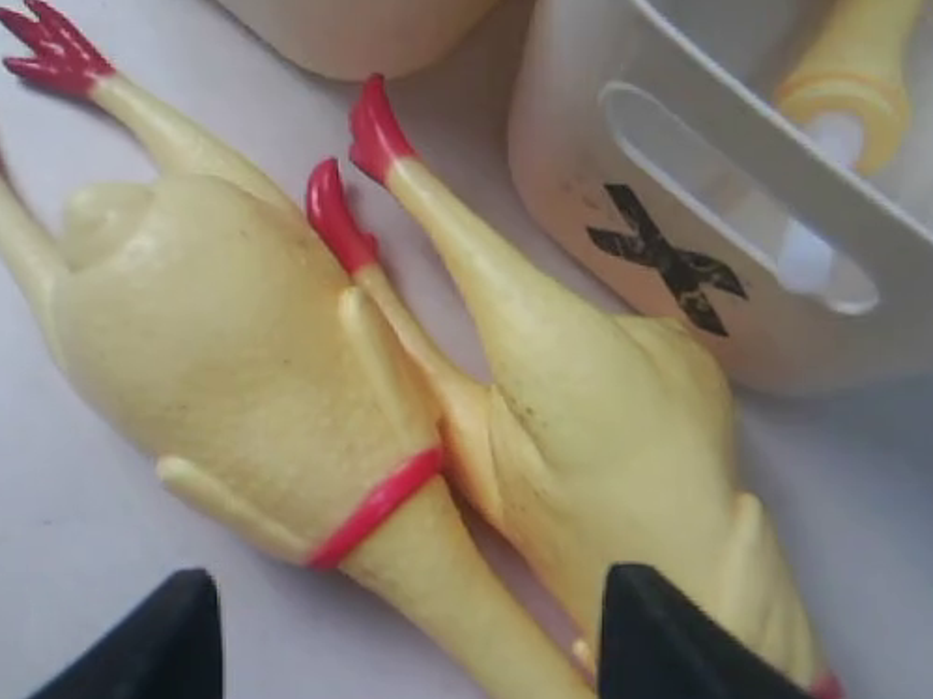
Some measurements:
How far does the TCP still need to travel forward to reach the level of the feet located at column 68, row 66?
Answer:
0.255 m.
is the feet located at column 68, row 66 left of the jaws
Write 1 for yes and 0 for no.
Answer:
1
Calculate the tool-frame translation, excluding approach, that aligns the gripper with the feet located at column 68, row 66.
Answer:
Left by 0.122 m and up by 0.065 m.
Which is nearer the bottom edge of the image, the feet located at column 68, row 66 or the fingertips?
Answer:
The fingertips.
